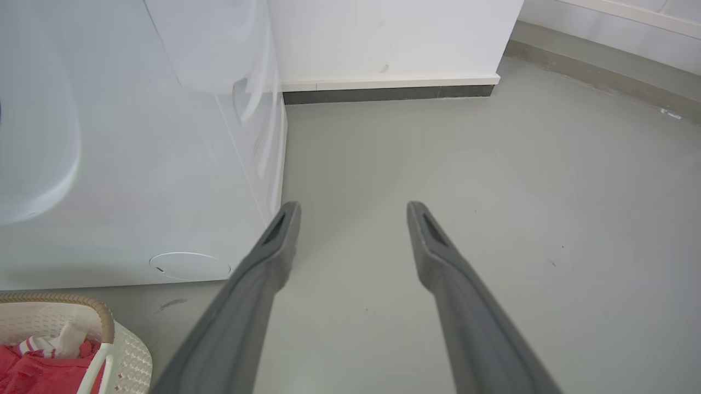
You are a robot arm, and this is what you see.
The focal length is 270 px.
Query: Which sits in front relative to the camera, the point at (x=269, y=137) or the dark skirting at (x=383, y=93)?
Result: The point at (x=269, y=137) is nearer.
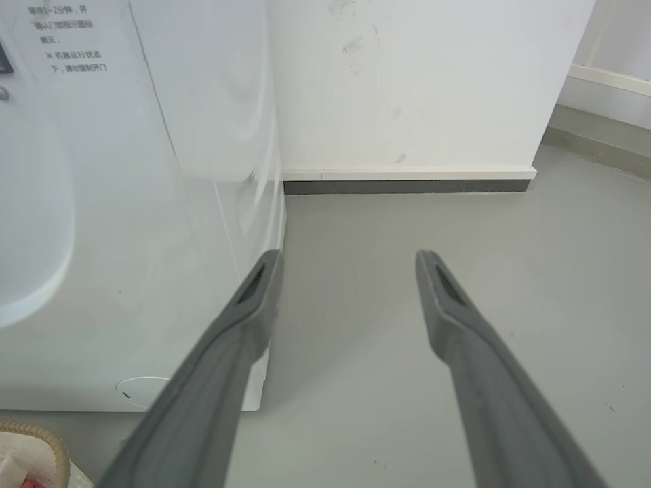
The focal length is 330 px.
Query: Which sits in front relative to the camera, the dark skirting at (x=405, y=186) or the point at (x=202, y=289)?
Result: The point at (x=202, y=289) is nearer.
